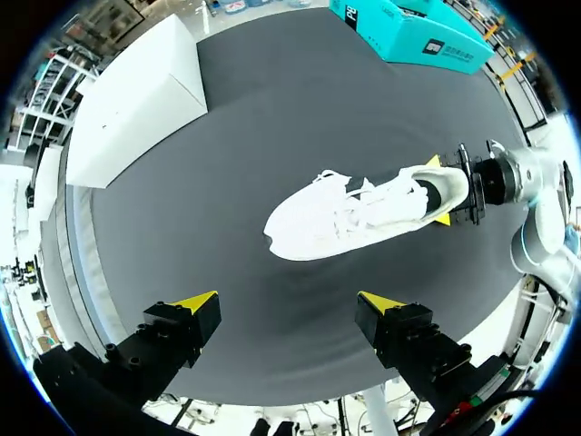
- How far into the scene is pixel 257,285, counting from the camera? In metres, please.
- ~0.303 m.
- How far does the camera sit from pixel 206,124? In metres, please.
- ~0.304 m.
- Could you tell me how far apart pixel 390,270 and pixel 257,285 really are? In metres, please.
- ~0.225 m.
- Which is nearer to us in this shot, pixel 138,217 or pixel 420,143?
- Pixel 420,143.
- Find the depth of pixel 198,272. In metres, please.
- ~0.312 m.
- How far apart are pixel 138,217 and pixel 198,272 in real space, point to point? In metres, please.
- ~0.193 m.
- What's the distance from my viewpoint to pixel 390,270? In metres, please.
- ~0.283 m.
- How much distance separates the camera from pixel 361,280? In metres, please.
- ~0.288 m.
